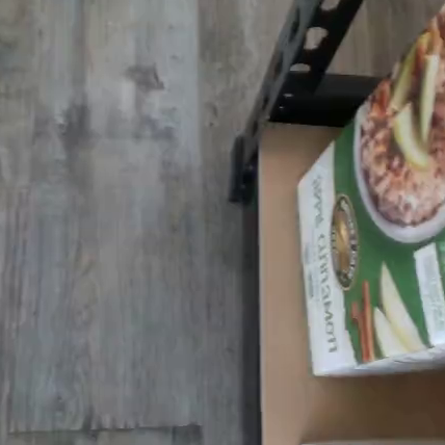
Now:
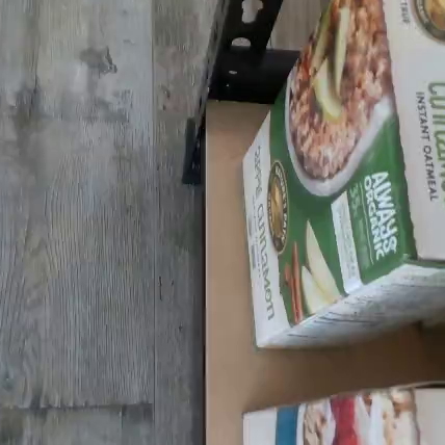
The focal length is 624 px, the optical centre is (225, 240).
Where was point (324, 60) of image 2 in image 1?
[407, 104]
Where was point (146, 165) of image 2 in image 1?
[193, 184]
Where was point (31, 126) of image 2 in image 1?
[80, 144]
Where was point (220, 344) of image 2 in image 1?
[276, 373]
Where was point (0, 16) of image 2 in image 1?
[47, 32]
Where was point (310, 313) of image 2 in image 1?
[383, 356]
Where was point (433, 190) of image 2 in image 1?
out of view
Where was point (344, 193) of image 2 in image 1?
[432, 245]
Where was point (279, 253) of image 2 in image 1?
[345, 289]
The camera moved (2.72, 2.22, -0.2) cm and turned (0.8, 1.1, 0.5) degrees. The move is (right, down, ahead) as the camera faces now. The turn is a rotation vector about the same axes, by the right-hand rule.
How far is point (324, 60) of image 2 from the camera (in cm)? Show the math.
Match in image 1: (407, 104)
Lens distortion: small
Corrected for the turn = (407, 104) rotated by (-0.8, -1.1, -0.5) degrees = (392, 112)
Shift in x = 392 - 324 = 68 px
Pixels from centre = 392 - 225 = 167 px
Depth = (focal length × move right - pixels from centre × move ahead) / shift = (624 × 2.72 - 167 × (-0.2)) / 68 = (1697.28 - (-33.4)) / 68 = 1730.68 / 68 = 25.5 cm
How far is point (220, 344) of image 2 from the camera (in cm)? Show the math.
Match in image 1: (276, 373)
Lens distortion: small
Corrected for the turn = (276, 373) rotated by (-0.8, -1.1, -0.5) degrees = (265, 382)
Shift in x = 265 - 220 = 45 px
Pixels from centre = 265 - 225 = 40 px
Depth = (focal length × move right - pixels from centre × move ahead) / shift = (624 × 2.72 - 40 × (-0.2)) / 45 = (1697.28 - (-8)) / 45 = 1705.28 / 45 = 37.9 cm
